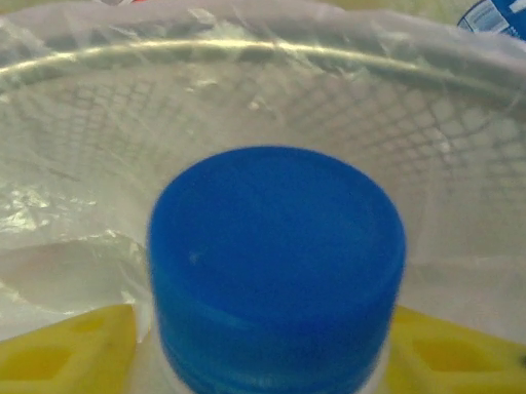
Prompt: In the camera view, does sliding the blue-capped bottle at [276, 271] toward the blue-label bottle at [518, 9] mean moving it right or left?
Response: right

Prompt: After a horizontal flip of the image, would the blue-capped bottle at [276, 271] sit on the left side of the blue-label bottle at [518, 9]?
Response: no

